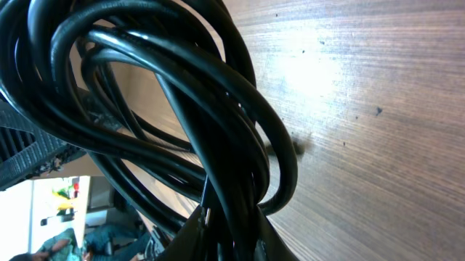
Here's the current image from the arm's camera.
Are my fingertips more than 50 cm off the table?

no

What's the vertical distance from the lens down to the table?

It's 27.1 cm up.

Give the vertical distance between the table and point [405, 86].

Its height is 0.0 cm.

